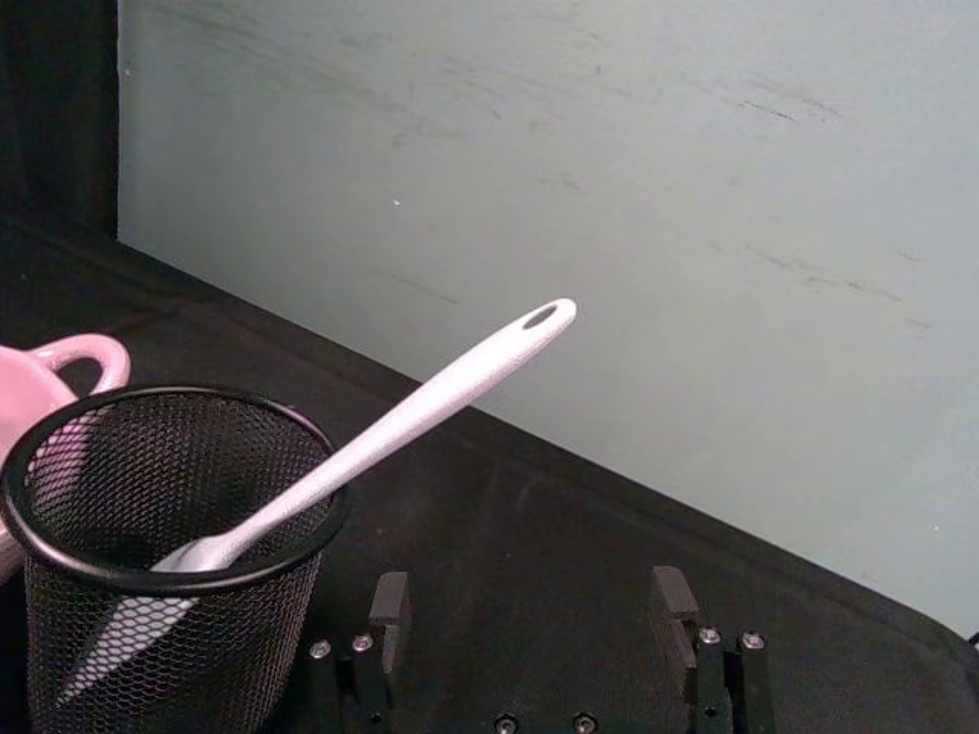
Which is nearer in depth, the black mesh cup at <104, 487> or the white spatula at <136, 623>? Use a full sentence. Looking at the black mesh cup at <104, 487> and the white spatula at <136, 623>, the camera sits closer to the white spatula.
